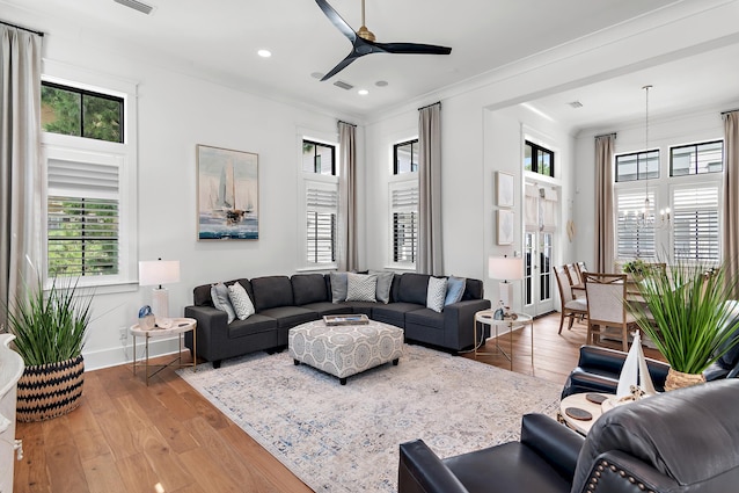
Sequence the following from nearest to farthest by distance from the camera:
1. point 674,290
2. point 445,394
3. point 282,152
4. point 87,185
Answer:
point 674,290, point 445,394, point 87,185, point 282,152

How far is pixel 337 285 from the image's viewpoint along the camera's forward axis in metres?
5.79

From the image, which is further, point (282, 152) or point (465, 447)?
point (282, 152)

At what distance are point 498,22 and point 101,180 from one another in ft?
14.8

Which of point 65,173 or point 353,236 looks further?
point 353,236

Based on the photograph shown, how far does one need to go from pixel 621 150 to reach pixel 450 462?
7734 mm

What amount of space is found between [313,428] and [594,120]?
7139 millimetres

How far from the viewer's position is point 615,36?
3986 millimetres

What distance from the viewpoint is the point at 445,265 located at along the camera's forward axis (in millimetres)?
5804

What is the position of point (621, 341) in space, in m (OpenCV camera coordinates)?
(3.37, 1.27, 5.16)

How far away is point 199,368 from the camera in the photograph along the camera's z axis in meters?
4.15

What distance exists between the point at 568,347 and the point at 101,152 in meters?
6.01

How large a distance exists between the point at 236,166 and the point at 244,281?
61.9 inches

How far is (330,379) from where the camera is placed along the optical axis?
3.80 meters

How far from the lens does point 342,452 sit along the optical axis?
2.50m

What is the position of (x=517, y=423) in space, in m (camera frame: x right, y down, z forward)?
(1.11, 1.33, 2.89)

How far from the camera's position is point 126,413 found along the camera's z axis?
308 cm

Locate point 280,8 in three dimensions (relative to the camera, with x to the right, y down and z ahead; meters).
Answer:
(-0.83, -2.23, 3.63)

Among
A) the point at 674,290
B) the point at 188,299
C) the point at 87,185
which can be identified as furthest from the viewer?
the point at 188,299

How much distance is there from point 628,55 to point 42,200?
6.05 m

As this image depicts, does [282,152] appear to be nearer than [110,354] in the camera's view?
No

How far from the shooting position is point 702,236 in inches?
255

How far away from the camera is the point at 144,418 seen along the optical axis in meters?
3.00
